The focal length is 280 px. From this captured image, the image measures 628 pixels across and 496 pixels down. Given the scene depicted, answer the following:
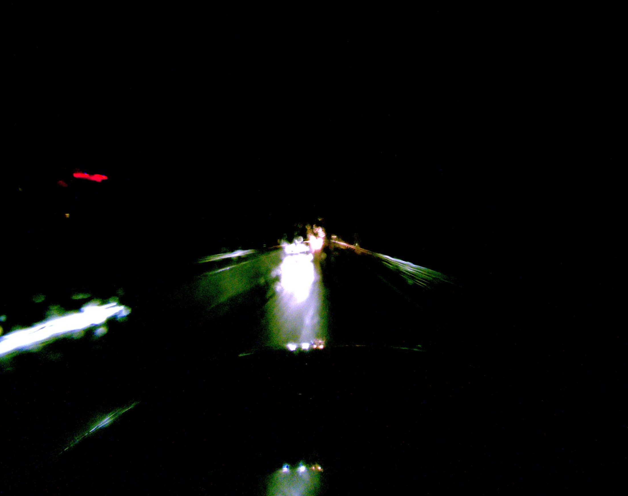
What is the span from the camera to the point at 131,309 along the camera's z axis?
383 cm

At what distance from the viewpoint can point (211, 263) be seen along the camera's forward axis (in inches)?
258

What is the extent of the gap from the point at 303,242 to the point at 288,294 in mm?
19307

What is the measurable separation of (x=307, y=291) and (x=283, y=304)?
1.46 m

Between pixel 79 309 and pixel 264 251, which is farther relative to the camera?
pixel 264 251

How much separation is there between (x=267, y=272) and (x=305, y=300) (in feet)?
20.5

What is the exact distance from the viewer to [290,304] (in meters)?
6.75

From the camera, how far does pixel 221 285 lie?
673cm

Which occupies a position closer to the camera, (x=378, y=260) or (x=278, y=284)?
(x=278, y=284)

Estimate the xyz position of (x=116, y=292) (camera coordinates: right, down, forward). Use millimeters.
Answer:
(-2675, 595, 3979)

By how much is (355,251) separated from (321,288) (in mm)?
18439

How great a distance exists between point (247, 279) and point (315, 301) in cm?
486

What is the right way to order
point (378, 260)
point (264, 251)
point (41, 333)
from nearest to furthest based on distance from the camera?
1. point (41, 333)
2. point (378, 260)
3. point (264, 251)

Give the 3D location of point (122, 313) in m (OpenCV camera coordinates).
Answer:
(-2.48, 0.83, 3.80)

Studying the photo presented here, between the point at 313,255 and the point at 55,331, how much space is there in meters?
23.1

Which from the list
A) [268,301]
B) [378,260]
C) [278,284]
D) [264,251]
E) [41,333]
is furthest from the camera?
[264,251]

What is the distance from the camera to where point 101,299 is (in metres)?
3.81

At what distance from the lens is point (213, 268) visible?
6417 millimetres

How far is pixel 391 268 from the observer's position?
1204 cm

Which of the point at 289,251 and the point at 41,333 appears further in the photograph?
the point at 289,251

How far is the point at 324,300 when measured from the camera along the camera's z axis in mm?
6964

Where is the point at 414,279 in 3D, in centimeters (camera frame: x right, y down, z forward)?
(316, 99, 854)

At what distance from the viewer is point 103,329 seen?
11.9 feet
